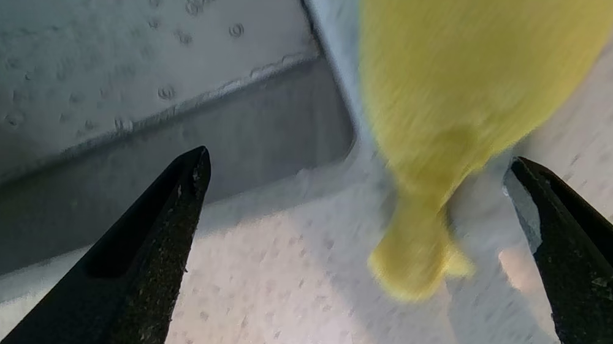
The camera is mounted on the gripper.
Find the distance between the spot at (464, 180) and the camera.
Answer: 128 mm
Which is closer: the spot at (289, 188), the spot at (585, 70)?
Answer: the spot at (585, 70)
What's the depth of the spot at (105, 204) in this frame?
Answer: 394 mm
